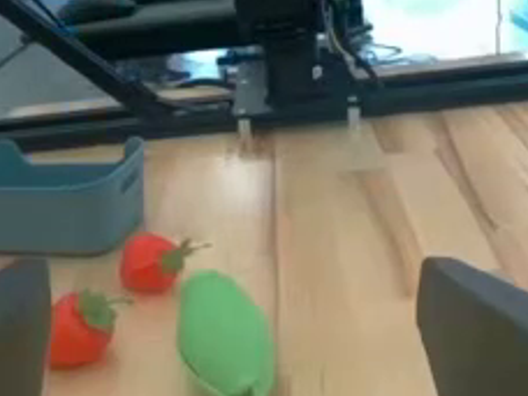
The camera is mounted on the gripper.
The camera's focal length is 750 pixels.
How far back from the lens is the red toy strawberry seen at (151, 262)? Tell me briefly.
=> 19.3 inches from the camera.
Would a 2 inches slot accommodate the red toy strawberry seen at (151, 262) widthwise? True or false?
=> true
